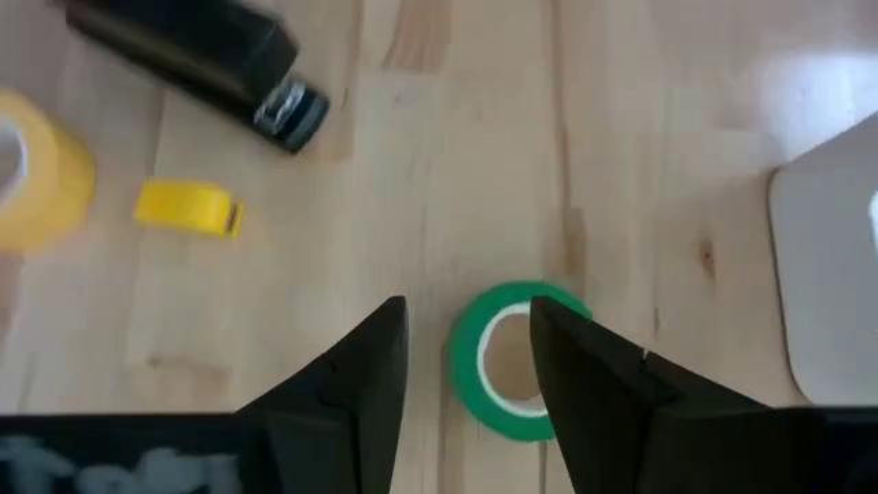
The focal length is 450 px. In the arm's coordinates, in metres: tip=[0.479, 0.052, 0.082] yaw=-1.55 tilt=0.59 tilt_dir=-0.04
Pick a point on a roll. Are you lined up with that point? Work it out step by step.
Roll: pixel (515, 360)
Spot straight below the gripper: (456, 334)
Gap right in the image ≈ 0.025 m
Gap up in the image ≈ -0.010 m
Image right, in the arm's axes = (cos(yaw), sin(yaw)) = (cos(-1.55), sin(-1.55)) = (0.021, -1.000)
Image up, in the arm's axes = (-sin(yaw), cos(yaw)) = (1.000, 0.021)
Move = gap right · image right + gap up · image up = 0.025 · (0.021, -1.000) + (-0.010) · (1.000, 0.021) = (-0.009, -0.025) m
Goal = tip + move = (0.479, 0.052) + (-0.009, -0.025) = (0.470, 0.027) m
Distance to move = √((-0.009)² + (-0.025)²) = 0.027 m
Lined up (within 0.02 m)? 0.027 ≥ 0.02, so no
